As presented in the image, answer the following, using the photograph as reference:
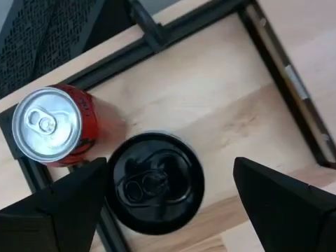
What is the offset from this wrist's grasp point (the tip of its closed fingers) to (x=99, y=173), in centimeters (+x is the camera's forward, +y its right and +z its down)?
(-1.9, -2.9, -0.1)

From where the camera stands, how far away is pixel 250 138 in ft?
0.916

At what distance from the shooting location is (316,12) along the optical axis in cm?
23.9

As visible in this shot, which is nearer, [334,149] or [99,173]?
[99,173]

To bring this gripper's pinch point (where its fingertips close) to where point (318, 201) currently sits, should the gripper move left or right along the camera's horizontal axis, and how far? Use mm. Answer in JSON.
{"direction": "right", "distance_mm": 42}

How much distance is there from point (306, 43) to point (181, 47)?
0.135 m

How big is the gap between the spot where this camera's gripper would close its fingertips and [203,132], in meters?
0.179

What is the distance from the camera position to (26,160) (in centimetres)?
28.3

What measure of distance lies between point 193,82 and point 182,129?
0.061m

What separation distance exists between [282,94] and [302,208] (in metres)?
0.241

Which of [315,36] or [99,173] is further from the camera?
[315,36]

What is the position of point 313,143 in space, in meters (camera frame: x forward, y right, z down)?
(0.271, 0.166, 0.020)

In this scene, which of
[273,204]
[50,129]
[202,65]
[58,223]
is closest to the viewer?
[58,223]

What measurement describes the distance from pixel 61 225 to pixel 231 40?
28.5cm

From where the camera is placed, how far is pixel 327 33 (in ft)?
0.775

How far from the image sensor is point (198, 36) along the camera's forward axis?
11.55 inches

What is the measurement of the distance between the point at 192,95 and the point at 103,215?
0.609ft

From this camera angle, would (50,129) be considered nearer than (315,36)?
Yes

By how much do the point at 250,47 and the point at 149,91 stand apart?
136 mm

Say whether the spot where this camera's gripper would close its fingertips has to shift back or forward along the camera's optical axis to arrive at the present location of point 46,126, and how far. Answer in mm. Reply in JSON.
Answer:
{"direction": "forward", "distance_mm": 66}

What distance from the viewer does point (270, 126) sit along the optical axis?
0.915 ft

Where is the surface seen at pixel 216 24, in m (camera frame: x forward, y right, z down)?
(0.292, 0.060, -0.127)

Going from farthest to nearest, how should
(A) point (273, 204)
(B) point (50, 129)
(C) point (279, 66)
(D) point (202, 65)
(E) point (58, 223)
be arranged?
1. (D) point (202, 65)
2. (C) point (279, 66)
3. (B) point (50, 129)
4. (A) point (273, 204)
5. (E) point (58, 223)

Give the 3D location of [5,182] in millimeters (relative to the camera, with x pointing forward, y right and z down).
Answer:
(294, -226, 78)

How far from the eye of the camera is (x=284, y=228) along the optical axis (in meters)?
0.077

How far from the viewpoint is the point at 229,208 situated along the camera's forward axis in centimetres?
27.4

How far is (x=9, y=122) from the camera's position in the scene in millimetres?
291
